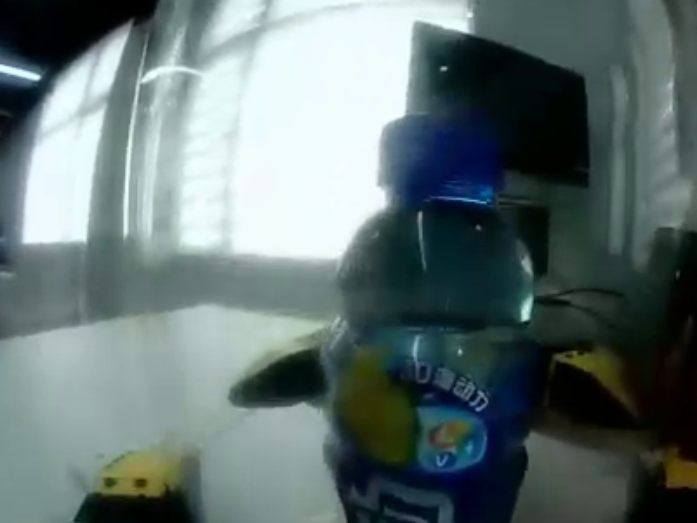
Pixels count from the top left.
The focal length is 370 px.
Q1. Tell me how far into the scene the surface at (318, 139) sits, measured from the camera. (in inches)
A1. ~58.0 inches.

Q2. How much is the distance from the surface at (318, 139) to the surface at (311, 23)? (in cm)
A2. ~66.7 centimetres.

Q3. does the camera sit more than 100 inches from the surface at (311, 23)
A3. No.

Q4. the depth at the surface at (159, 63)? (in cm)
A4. ~192.3 centimetres.

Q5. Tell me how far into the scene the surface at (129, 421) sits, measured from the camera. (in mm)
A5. ~325 millimetres.

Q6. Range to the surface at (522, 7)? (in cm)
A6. ~113.7 centimetres.

